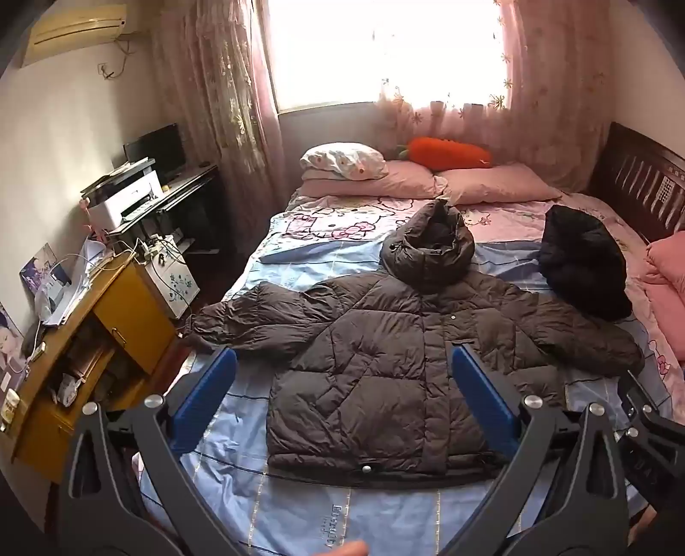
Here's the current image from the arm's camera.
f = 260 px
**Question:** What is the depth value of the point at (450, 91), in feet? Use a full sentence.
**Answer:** From the lens, the point at (450, 91) is about 3.8 feet away.

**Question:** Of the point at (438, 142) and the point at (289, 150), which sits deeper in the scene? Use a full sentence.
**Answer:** Comparing how far the point at (438, 142) and the point at (289, 150) are from the camera, the farther is the point at (289, 150).

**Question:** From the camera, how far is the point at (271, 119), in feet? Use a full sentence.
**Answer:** From the lens, the point at (271, 119) is about 4.6 feet away.

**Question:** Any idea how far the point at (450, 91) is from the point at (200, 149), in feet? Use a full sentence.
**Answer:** The segment joining the point at (450, 91) and the point at (200, 149) has a length of 5.9 feet.

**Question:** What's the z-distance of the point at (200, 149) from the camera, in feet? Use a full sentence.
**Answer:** In camera coordinates, the point at (200, 149) has a depth of 5.4 feet.

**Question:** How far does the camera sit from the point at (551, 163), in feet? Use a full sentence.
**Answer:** From where the picture was taken, the point at (551, 163) is about 3.9 feet away.

